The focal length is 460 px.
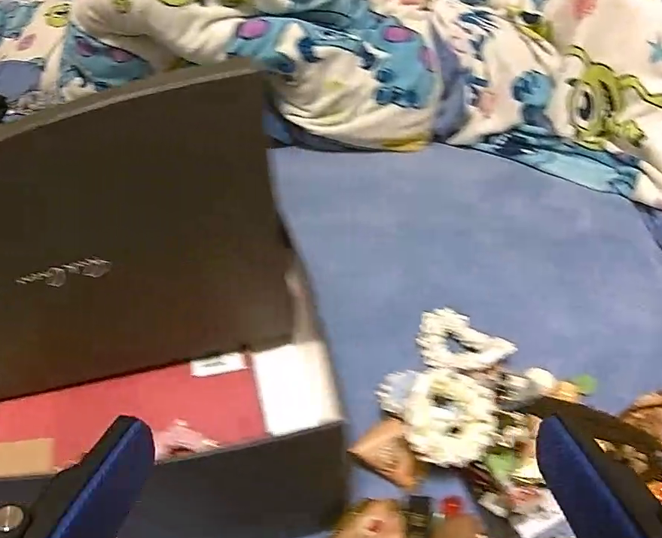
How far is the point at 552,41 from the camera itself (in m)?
0.647

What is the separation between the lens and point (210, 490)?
0.195 meters

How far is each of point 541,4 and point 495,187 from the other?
0.383 metres

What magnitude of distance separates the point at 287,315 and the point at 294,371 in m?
0.045

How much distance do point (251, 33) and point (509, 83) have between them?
1.315ft

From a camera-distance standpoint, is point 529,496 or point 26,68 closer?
point 529,496

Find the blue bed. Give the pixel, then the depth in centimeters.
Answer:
(419, 231), 51.4 centimeters

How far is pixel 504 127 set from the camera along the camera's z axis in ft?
2.199

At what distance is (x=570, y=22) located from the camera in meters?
0.605

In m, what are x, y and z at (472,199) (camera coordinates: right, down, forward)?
(0.181, -0.090, 0.570)

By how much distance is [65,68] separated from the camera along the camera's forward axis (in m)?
0.639

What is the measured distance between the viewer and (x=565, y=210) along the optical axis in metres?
0.544

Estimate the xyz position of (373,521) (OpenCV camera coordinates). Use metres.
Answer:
(0.023, 0.143, 0.233)

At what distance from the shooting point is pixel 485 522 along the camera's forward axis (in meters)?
0.254

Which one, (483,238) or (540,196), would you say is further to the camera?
(540,196)

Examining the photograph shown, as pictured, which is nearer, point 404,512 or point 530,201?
point 404,512

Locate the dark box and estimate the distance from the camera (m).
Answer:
(245,496), 0.207 m

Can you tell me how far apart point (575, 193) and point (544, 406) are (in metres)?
0.403

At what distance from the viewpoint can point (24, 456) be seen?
28.8 cm
